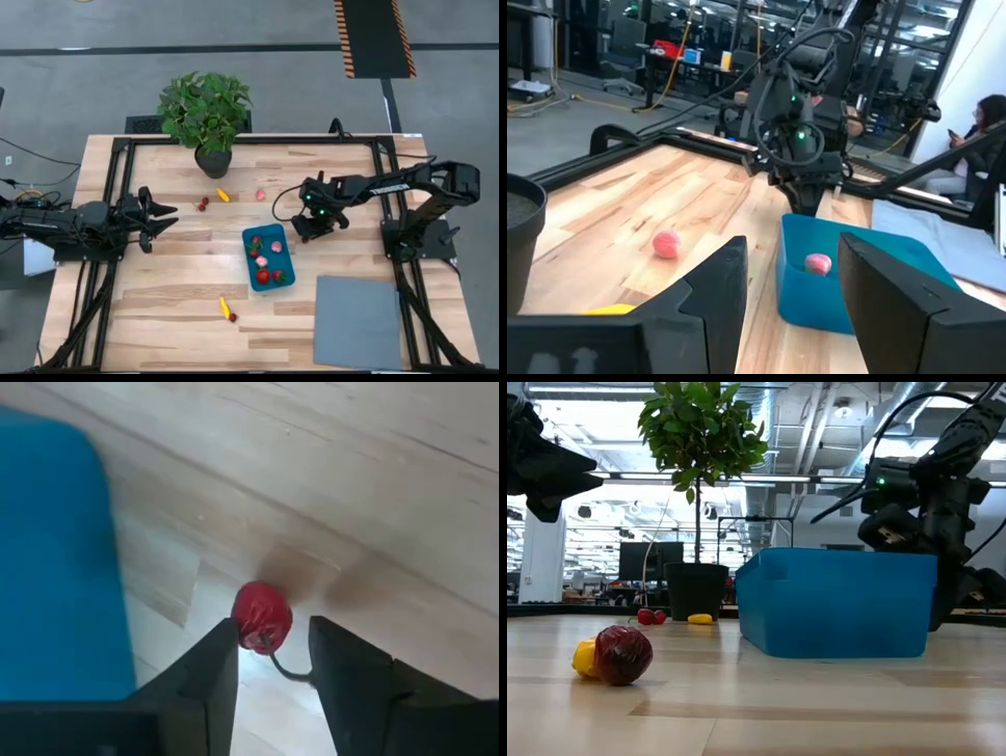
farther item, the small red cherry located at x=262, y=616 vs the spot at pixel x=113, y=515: the spot at pixel x=113, y=515
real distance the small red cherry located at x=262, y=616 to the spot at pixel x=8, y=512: 84 mm
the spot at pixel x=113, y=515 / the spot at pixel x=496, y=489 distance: 127 mm
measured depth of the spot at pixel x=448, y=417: 74 mm
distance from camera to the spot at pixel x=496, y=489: 77 mm
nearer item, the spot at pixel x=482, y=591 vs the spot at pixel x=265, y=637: the spot at pixel x=482, y=591
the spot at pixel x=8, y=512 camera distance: 99 mm
